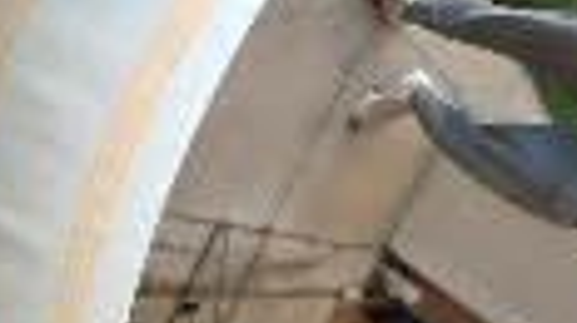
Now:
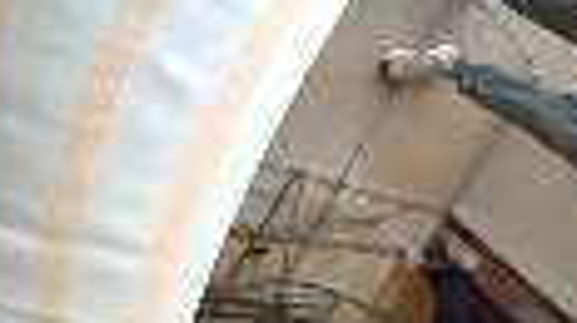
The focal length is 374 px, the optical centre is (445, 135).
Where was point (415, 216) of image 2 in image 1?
[348, 255]
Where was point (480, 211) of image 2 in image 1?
[414, 243]
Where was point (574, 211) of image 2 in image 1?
[511, 237]
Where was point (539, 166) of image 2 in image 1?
[473, 194]
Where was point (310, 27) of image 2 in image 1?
[164, 143]
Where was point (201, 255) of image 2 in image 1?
out of view
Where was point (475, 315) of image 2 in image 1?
out of view
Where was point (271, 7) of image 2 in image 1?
[110, 129]
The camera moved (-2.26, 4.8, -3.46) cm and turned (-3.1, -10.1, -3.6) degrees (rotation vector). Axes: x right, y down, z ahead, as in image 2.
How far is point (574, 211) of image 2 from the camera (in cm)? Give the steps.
In image 1: (511, 237)
Lens distortion: small
Without the rotation = (511, 237) rotated by (3.1, 10.1, 3.6) degrees = (574, 226)
Disparity in y = 226 - 211 = 15 px
Pixels from centre = 226 - 135 = 91 px
Depth = (focal length * move down - pixels from centre * move ahead) / disparity = (374 * 4.8 - 91 * (-3.46)) / 15 = (1795.2 - (-314.86)) / 15 = 2110.06 / 15 = 140.7 cm
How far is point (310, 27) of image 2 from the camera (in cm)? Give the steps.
In image 1: (164, 143)
Lens distortion: too large to triangulate
Depth ~ 19.4 cm
